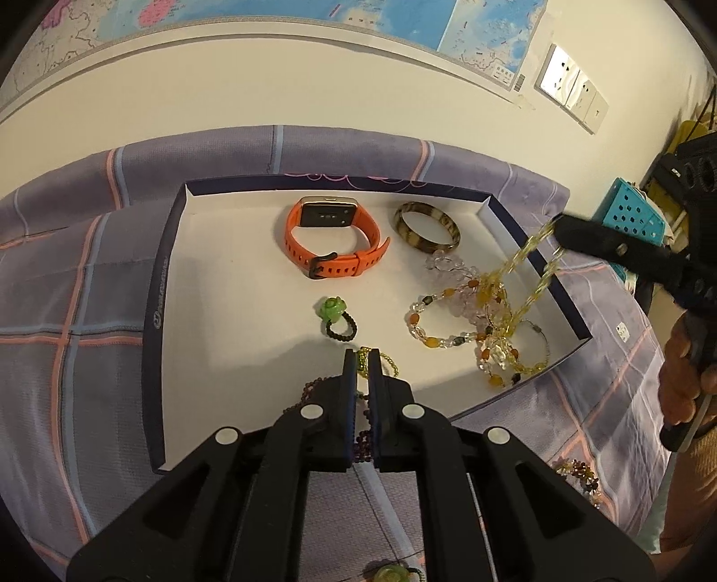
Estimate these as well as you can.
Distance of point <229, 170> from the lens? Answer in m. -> Around 0.218 metres.
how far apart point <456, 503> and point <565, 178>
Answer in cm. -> Around 64.0 centimetres.
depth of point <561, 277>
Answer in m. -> Around 0.260 metres.
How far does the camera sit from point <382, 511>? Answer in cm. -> Around 10.0 centimetres.
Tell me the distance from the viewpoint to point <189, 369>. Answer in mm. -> Around 116 millimetres.
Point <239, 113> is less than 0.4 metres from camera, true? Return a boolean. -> True
